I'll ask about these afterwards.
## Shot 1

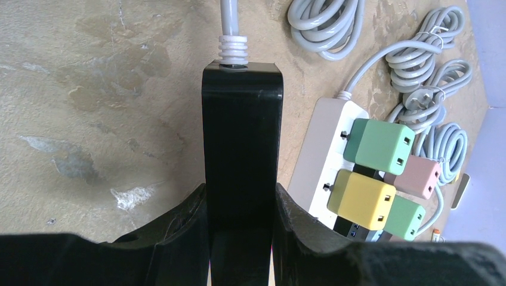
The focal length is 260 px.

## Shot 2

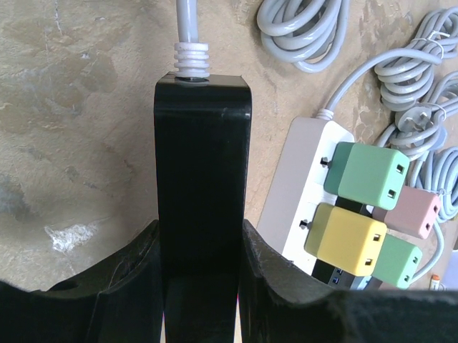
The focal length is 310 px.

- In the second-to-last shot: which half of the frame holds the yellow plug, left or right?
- right
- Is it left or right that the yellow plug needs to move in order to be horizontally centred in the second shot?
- left
